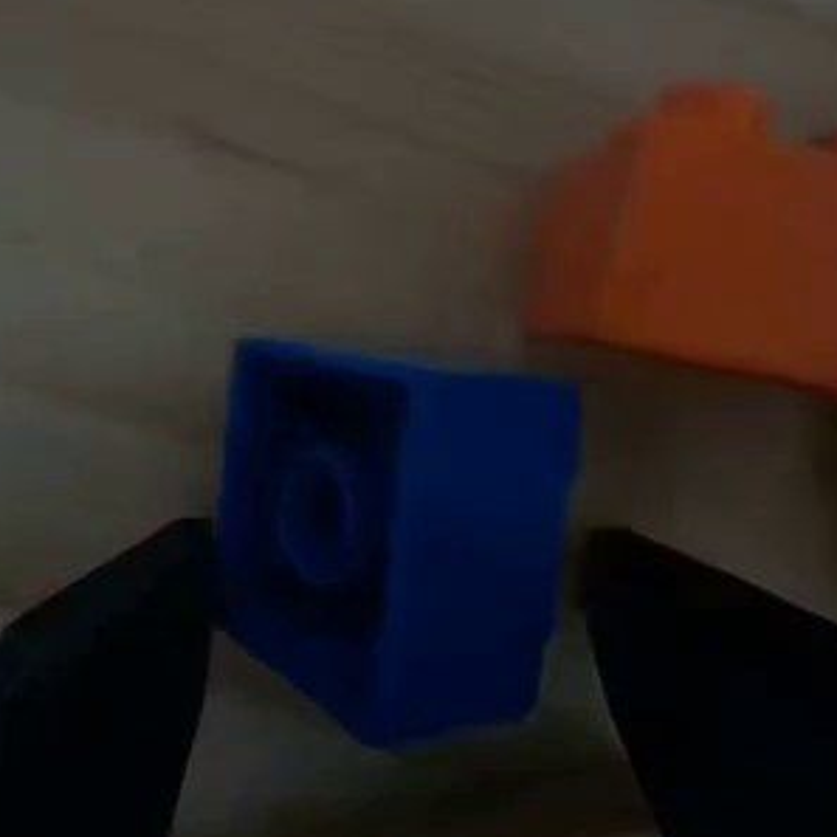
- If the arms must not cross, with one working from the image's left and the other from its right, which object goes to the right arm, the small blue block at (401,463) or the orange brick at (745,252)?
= the orange brick
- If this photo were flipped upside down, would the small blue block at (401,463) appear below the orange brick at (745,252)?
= no
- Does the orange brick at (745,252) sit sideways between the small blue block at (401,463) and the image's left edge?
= no
